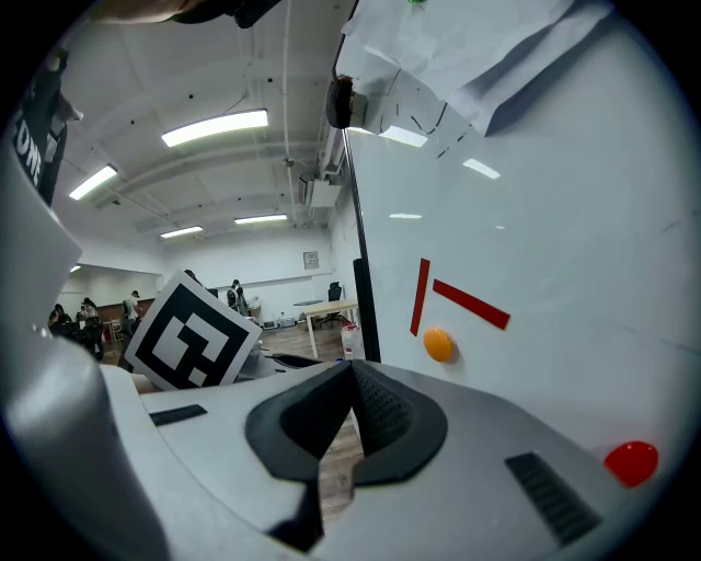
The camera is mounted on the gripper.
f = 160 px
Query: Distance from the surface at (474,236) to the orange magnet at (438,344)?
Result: Approximately 0.09 m.
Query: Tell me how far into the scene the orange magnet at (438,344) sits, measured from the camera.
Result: Approximately 0.12 m.
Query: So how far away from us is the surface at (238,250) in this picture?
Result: Approximately 3.79 m.
